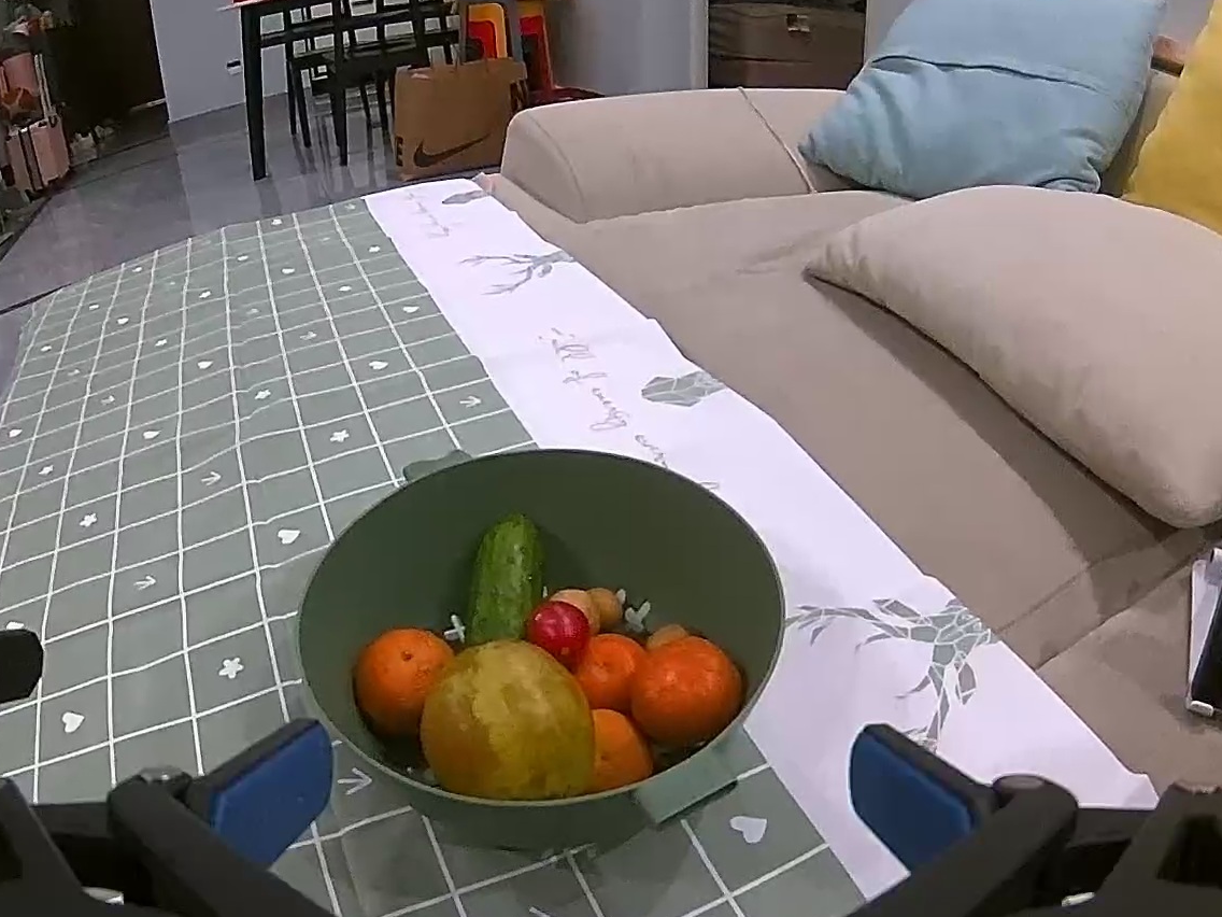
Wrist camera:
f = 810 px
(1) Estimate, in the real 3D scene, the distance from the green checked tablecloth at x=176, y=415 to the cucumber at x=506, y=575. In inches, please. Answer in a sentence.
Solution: Measured point to point, the green checked tablecloth and the cucumber are 15.4 inches apart.
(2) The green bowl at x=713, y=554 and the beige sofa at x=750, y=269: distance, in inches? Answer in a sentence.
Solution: The vector from the green bowl to the beige sofa has a length of 18.9 inches.
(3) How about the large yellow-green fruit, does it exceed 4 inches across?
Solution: No
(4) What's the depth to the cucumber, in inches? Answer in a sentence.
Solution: The z-distance from the camera to the cucumber is 14.5 inches.
